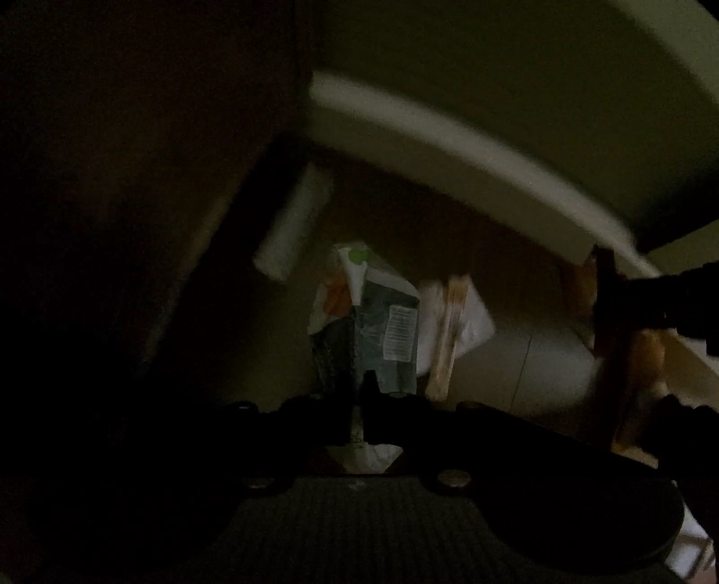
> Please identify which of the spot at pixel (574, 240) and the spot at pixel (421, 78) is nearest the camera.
spot at pixel (421, 78)
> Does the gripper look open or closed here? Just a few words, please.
Hard to tell, too dark
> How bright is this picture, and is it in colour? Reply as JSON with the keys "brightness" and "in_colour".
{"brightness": "very dark", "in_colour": true}
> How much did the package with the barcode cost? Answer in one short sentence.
I can't tell what it cost from this photo.
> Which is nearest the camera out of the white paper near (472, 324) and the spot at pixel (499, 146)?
spot at pixel (499, 146)
